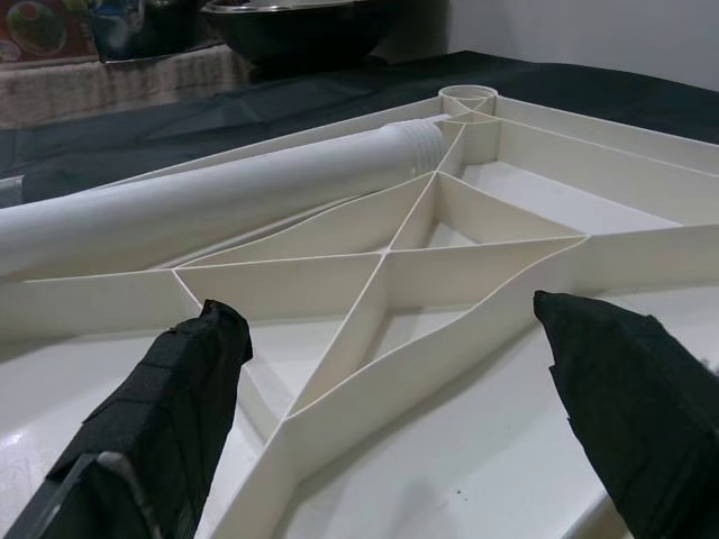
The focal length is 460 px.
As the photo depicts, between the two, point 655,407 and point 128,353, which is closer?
point 655,407

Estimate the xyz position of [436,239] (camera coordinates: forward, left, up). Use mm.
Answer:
(265, -40, 15)

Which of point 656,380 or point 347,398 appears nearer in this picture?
point 656,380

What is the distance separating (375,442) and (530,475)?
0.050 meters

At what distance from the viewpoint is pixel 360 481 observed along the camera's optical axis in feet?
0.472

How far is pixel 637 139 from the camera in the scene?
1.080ft

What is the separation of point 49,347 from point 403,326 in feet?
0.522

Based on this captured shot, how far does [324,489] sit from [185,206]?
158 millimetres

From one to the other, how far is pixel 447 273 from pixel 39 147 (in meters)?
0.467

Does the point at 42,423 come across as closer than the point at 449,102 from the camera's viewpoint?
Yes

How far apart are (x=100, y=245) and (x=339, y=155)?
0.139 meters

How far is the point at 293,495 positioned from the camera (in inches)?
5.55

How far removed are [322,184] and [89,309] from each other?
13.8 cm

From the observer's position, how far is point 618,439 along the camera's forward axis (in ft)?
0.244

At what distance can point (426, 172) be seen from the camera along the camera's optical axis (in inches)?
11.92

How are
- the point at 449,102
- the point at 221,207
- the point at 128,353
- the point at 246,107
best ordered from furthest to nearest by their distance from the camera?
the point at 246,107, the point at 449,102, the point at 221,207, the point at 128,353

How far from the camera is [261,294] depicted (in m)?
0.211

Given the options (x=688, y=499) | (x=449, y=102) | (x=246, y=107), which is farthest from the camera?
(x=246, y=107)

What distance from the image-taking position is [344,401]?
14.9cm

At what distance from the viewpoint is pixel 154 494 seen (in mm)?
63

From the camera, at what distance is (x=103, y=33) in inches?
32.76

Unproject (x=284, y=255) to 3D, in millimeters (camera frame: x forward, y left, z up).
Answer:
(236, 42, 5)

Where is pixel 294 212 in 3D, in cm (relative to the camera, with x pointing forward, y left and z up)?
(26.7, 4.2, 3.1)
